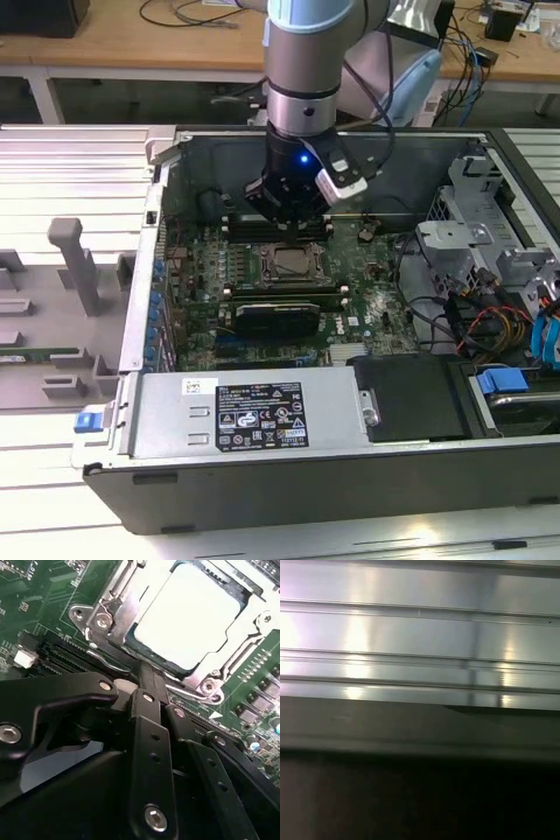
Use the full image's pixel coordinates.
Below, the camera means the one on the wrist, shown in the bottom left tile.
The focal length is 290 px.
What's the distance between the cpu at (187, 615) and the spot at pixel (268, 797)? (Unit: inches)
3.5 inches
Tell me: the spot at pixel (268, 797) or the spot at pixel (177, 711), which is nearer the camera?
the spot at pixel (268, 797)
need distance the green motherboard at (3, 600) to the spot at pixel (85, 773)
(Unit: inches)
4.4 inches
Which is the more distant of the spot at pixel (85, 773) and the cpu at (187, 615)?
the cpu at (187, 615)
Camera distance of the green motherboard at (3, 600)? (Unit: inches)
5.6 inches
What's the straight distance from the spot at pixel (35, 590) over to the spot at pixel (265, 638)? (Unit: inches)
5.0 inches
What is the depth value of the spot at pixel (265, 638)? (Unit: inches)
6.3 inches
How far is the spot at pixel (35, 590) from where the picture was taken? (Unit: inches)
5.6 inches
